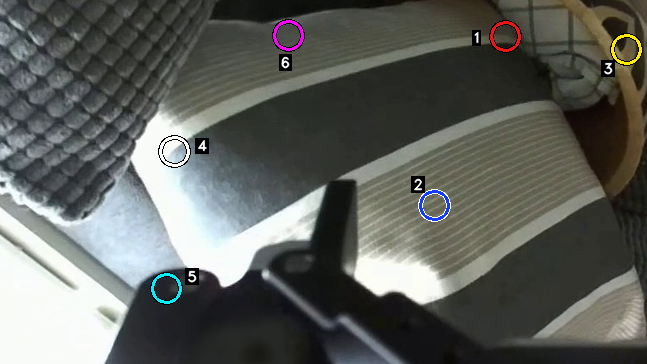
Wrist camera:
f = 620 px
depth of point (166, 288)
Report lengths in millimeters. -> 111
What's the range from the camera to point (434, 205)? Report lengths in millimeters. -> 400
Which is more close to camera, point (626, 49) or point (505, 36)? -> point (626, 49)
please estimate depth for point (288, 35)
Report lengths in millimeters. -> 459
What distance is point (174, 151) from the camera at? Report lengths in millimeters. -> 411
